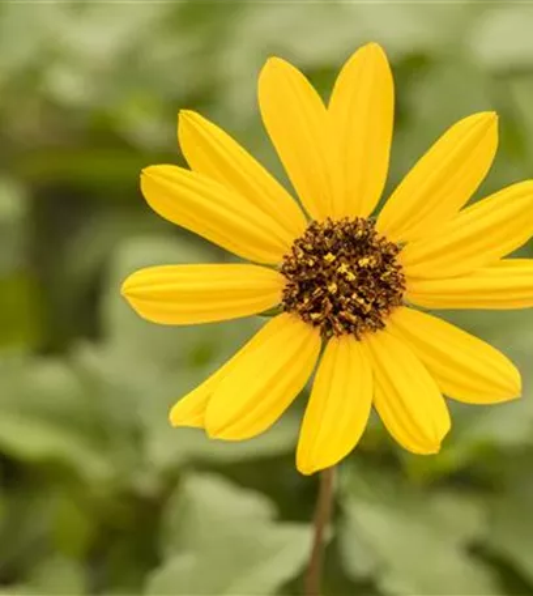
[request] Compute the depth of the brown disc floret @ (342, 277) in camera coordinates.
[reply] ~308 millimetres
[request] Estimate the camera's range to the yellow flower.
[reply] ~307 millimetres
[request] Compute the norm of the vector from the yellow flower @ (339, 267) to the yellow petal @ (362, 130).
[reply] ~25 millimetres
